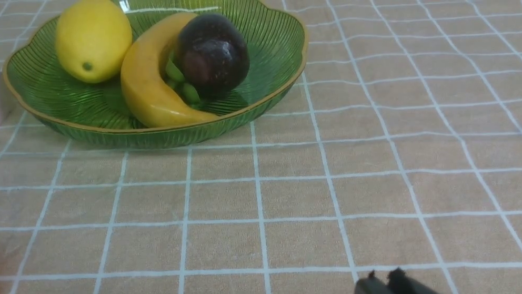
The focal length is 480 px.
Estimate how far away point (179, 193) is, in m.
0.318
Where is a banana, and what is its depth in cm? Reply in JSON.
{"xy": [146, 85], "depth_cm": 35.5}
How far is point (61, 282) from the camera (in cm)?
27.3
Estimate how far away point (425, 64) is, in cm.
40.7
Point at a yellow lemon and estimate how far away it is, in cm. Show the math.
Location: (93, 39)
Edges: (54, 41), (132, 41)
Size in pixels = 132 − 54 = 78 px
Actual size ≈ 6.3 cm
Distance = focal length × actual size / size in pixels = 480 × 6.3 / 78 = 38.8 cm
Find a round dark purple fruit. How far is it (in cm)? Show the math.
Location: (214, 52)
Edges: (187, 24), (236, 86)
Size in pixels = √((236 − 187)² + (86 − 24)²) = 79 px
Actual size ≈ 6.0 cm
Distance = focal length × actual size / size in pixels = 480 × 6.0 / 79 = 36.5 cm
